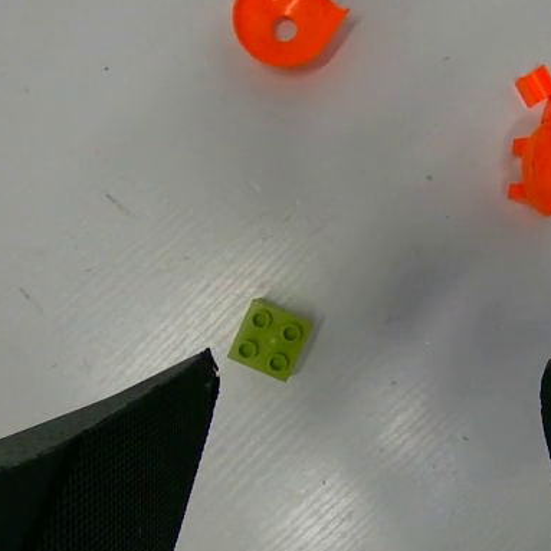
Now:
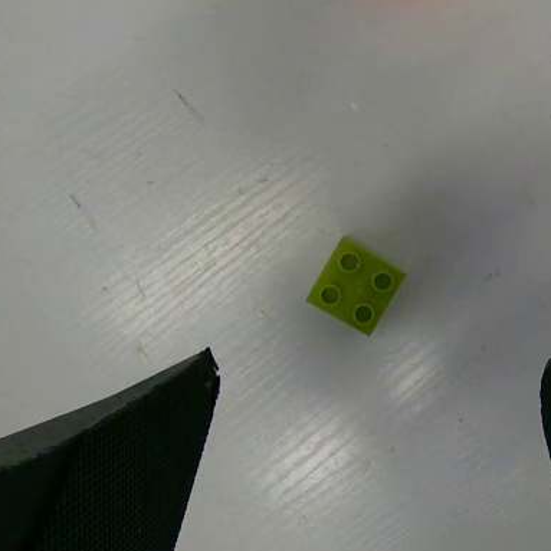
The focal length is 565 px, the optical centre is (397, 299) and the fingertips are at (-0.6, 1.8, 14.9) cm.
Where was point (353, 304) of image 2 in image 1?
[267, 355]
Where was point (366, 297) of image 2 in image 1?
[277, 348]
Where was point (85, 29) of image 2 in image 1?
[25, 149]
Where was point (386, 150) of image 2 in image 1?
[287, 222]
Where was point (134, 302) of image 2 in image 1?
[81, 375]
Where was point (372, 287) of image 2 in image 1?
[282, 339]
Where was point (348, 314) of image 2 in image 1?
[264, 365]
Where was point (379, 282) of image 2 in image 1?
[287, 334]
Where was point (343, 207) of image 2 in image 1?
[255, 274]
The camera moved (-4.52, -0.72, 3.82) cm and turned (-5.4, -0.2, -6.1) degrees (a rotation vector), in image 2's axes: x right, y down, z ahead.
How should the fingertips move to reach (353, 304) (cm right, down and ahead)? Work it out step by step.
Same point in image 1: (267, 355)
Lens distortion: small
With the camera's turn undone = (267, 355) rotated by (5.4, 0.2, 6.1) degrees = (267, 288)
Shift in x = 267 - 353 = -86 px
Pixels from centre = 267 - 397 = -130 px
Depth = (focal length * move right - pixels from centre * move ahead) / shift = (565 * (-4.52) - (-130) * 3.82) / (-86) = (-2553.8 - (-496.6)) / (-86) = -2057.2 / (-86) = 23.9 cm
Right of the camera = (x - centre x) * depth / focal length = (353 - 397) * 23.9 / 565 = -1.9 cm
Down from the camera = (y - centre y) * depth / focal length = (304 - 299) * 23.9 / 565 = 0.2 cm
Offset = (right, down, depth) - fingertips = (-1.9, 0.2, 23.9) - (-0.6, 1.8, 14.9) = (-1.3, -1.6, 9.0) cm
Would the fingertips close on that exact spot? no
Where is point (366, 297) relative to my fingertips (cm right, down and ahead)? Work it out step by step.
Same point in image 1: (277, 348)
Lens distortion: small
With the camera's turn undone = (277, 348) rotated by (5.4, 0.2, 6.1) degrees = (278, 282)
Shift in x = 278 - 366 = -88 px
Pixels from centre = 278 - 397 = -119 px
Depth = (focal length * move right - pixels from centre * move ahead) / shift = (565 * (-4.52) - (-119) * 3.82) / (-88) = (-2553.8 - (-454.58)) / (-88) = -2099.22 / (-88) = 23.9 cm
Right of the camera = (x - centre x) * depth / focal length = (366 - 397) * 23.9 / 565 = -1.3 cm
Down from the camera = (y - centre y) * depth / focal length = (297 - 299) * 23.9 / 565 = -0.1 cm
Offset = (right, down, depth) - fingertips = (-1.3, -0.1, 23.9) - (-0.6, 1.8, 14.9) = (-0.7, -1.9, 9.0) cm
Would the fingertips close on that exact spot? no
